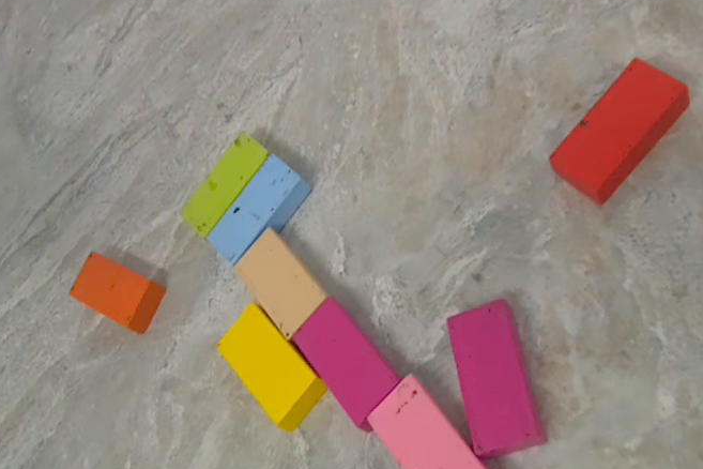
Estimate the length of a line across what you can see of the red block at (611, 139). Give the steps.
True span ~ 6.7 cm
Opposite edges: (573, 185), (668, 75)
Span in the image = sqrt((668 - 573)**2 + (185 - 75)**2) = 145 px
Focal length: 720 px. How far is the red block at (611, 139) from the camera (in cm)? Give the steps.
Depth = focal length * true span / span in the image = 720 * 6.7 / 145 = 33.3 cm
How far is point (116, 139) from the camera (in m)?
0.51
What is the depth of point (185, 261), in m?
0.44
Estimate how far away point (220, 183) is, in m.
0.43
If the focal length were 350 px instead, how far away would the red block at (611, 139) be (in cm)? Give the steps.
Depth = focal length * true span / span in the image = 350 * 6.7 / 145 = 16.2 cm
